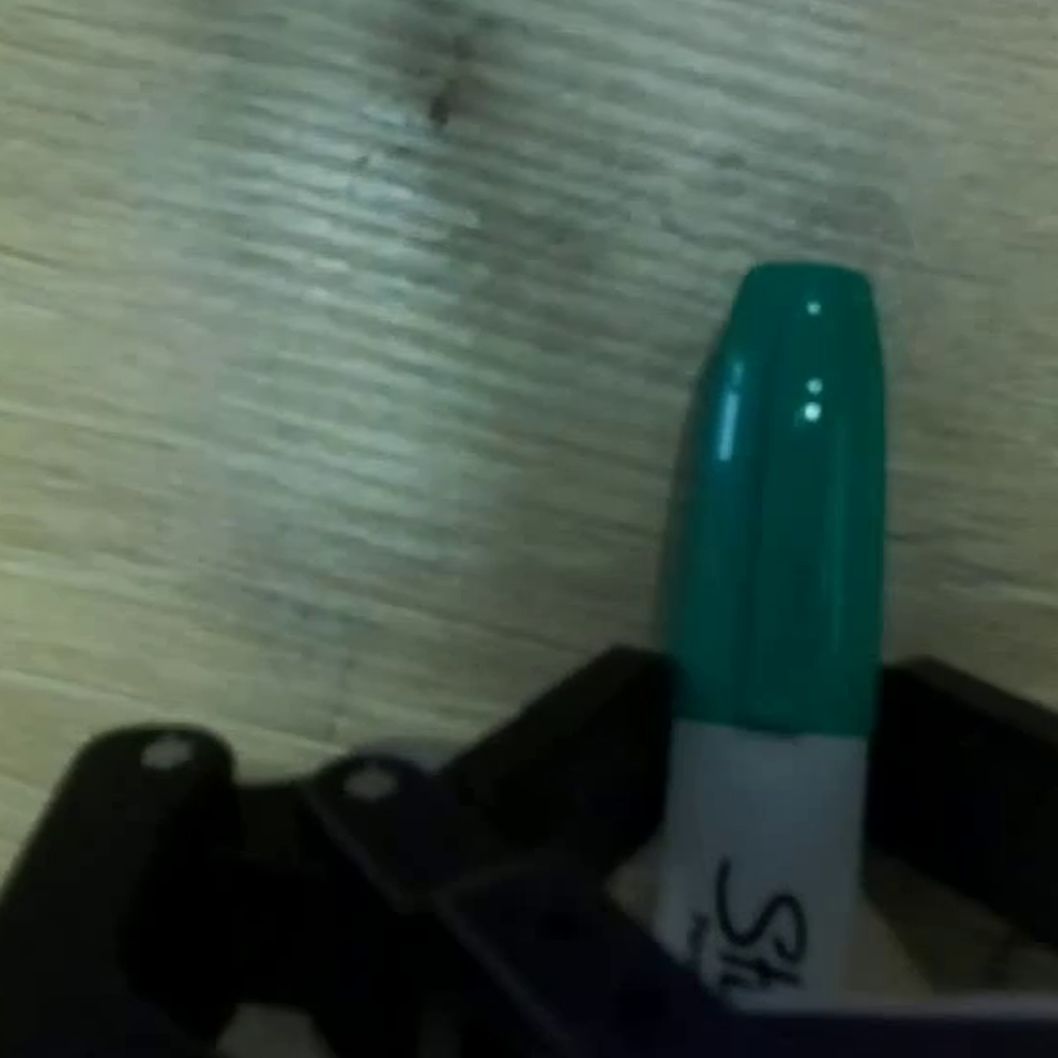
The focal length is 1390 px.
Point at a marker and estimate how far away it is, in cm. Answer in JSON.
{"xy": [784, 456], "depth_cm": 14.4}
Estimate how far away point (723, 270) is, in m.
0.169
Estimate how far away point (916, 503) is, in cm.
16.7
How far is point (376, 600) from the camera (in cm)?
16.7
